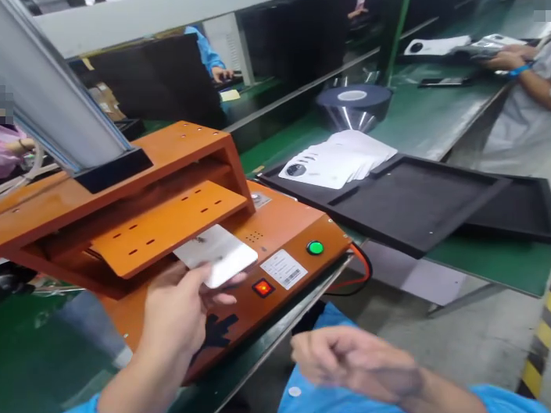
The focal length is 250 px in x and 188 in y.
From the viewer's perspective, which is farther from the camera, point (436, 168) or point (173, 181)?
point (436, 168)

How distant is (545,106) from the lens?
976 millimetres

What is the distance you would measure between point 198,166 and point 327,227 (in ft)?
0.798

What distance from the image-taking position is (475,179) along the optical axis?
1.941 ft

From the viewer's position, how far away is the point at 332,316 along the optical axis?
0.591m

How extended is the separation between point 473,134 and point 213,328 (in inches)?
53.82

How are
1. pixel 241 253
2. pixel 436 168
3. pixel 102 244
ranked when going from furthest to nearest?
pixel 436 168 > pixel 241 253 > pixel 102 244

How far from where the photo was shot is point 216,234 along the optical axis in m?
0.316

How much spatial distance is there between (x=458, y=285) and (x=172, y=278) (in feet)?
3.996

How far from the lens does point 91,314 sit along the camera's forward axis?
406mm

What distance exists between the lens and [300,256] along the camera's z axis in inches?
15.49

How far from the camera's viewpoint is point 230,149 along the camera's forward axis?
1.058ft

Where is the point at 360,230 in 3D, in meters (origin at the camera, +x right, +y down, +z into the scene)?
(0.161, 0.062, 0.503)

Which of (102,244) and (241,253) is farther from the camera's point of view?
(241,253)

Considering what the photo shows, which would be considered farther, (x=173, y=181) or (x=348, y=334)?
(x=173, y=181)

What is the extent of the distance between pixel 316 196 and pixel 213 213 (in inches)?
13.59

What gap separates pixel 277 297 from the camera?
365 millimetres

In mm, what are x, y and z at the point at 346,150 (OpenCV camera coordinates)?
(180, -194, 700)

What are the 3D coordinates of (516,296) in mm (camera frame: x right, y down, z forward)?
(1003, 510, 1142)

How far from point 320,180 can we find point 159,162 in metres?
0.444

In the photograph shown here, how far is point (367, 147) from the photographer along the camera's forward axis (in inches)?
27.34

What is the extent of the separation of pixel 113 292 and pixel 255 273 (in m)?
0.210

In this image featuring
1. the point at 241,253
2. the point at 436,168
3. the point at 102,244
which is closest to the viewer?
the point at 102,244
